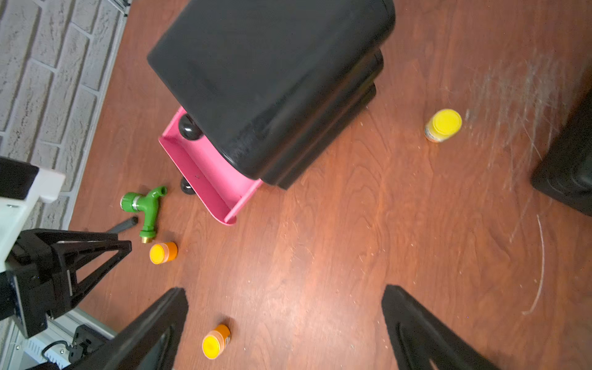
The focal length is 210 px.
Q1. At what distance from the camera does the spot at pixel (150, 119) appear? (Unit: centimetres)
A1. 46.0 cm.

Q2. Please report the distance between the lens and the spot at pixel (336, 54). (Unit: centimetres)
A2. 18.1 cm.

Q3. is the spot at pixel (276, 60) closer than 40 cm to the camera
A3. Yes.

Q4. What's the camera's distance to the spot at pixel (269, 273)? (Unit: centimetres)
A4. 35.1 cm.

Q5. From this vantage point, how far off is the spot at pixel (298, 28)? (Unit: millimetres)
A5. 181 mm.

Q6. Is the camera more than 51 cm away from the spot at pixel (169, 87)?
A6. No.

